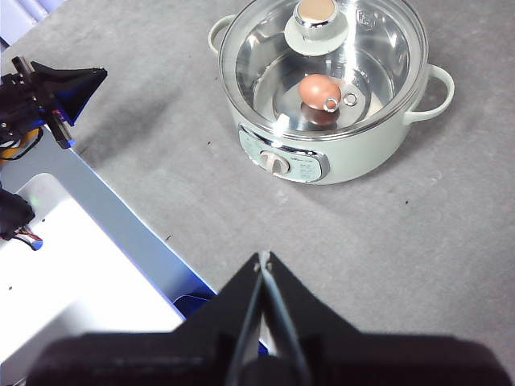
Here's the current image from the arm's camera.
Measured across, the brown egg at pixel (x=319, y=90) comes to 0.06 m.
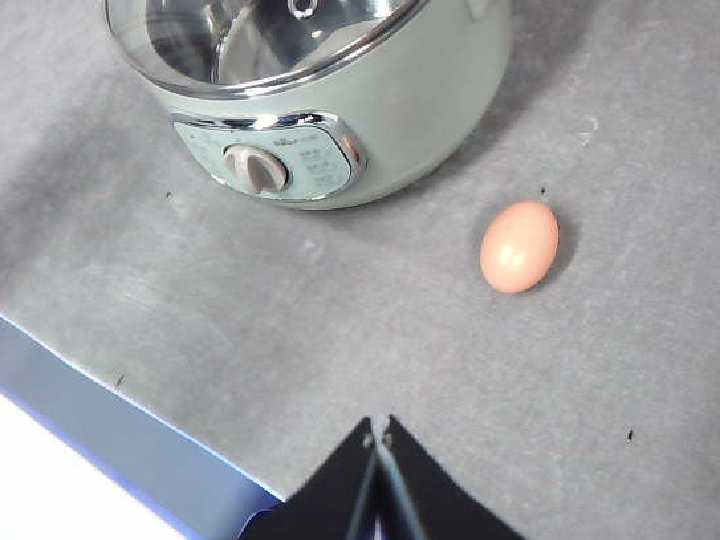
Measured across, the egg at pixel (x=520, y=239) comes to 0.04 m.
